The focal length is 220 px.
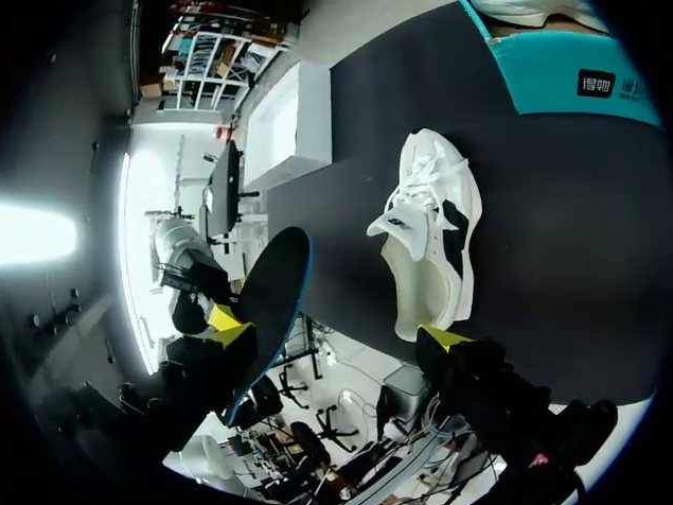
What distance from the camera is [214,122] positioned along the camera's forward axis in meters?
3.652

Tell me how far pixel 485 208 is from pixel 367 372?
1.651 m

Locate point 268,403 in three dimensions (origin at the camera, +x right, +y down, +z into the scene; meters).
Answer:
(-0.805, 1.796, 2.136)

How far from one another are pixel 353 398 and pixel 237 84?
497.5 cm

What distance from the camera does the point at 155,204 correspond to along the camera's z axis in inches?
123.78

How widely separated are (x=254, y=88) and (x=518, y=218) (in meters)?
4.644

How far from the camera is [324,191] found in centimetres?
52.9

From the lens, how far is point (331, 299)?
0.547 metres

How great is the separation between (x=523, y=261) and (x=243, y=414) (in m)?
3.127

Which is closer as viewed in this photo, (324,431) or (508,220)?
(508,220)

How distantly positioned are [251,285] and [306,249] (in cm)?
8.3

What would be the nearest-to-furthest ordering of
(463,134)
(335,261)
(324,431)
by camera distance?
(463,134) < (335,261) < (324,431)

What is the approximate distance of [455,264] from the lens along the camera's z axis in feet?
0.770

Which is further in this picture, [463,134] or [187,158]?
[187,158]

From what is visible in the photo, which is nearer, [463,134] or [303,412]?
[463,134]

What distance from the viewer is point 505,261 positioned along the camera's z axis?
240mm

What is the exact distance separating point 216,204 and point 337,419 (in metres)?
2.506

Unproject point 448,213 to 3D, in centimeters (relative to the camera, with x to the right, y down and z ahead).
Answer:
(13.4, -4.6, 24.2)

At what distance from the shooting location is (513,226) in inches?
8.88

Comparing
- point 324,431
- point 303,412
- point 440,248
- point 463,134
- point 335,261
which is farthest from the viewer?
point 303,412

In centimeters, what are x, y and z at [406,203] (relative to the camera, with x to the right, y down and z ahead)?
(8.0, -5.7, 24.5)

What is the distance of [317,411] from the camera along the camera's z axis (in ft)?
7.417

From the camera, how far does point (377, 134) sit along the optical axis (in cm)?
38.6
